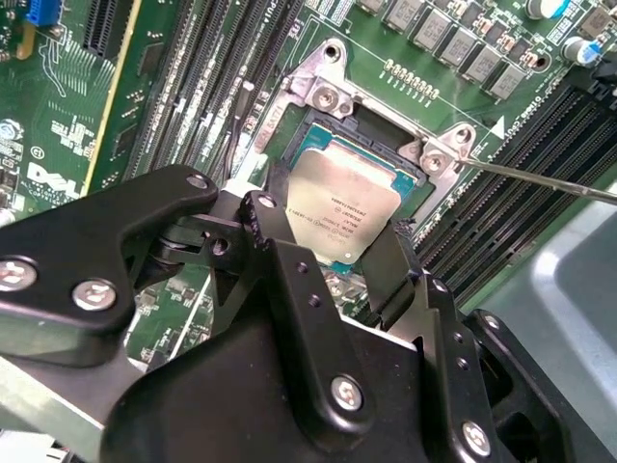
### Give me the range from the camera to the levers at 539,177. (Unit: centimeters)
11 centimeters.

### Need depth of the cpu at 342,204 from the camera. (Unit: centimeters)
Estimated at 14 centimeters.

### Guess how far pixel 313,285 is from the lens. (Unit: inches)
Around 3 inches.

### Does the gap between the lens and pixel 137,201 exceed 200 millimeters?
Nope

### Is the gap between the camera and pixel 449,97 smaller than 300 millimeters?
Yep

